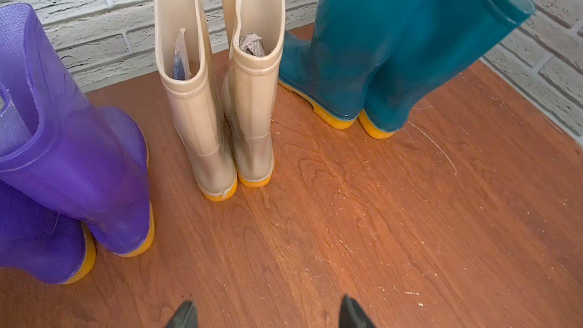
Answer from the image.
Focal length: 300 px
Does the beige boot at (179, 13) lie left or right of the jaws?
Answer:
left
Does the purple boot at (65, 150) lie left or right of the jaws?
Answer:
left
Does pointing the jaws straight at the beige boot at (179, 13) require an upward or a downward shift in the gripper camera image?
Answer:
up
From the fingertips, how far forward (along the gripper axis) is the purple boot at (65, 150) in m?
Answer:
around 0.120 m
